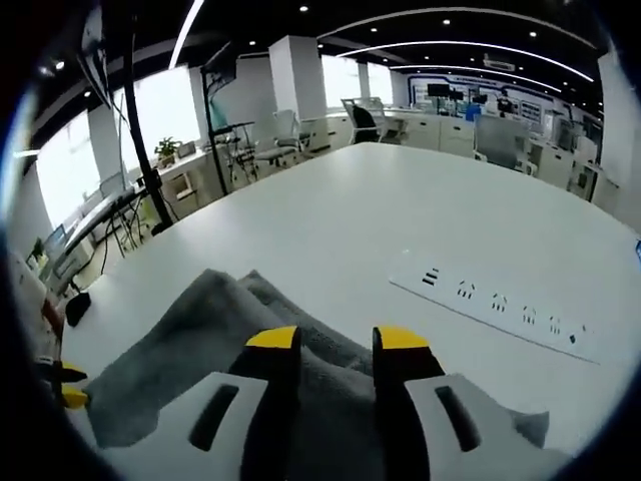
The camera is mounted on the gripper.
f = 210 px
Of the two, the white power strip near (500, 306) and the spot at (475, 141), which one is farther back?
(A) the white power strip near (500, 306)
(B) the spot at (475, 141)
(B)

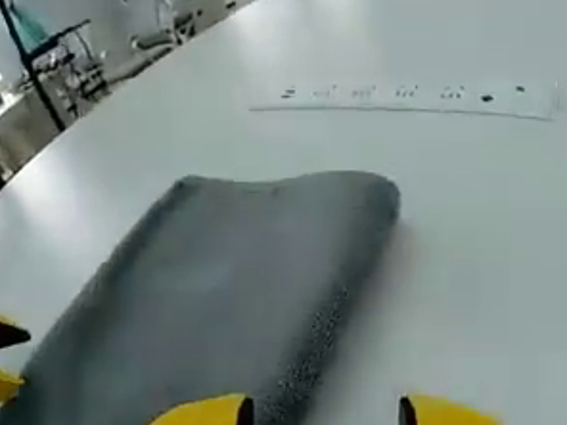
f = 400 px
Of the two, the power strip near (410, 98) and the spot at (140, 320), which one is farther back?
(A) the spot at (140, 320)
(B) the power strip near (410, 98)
(B)

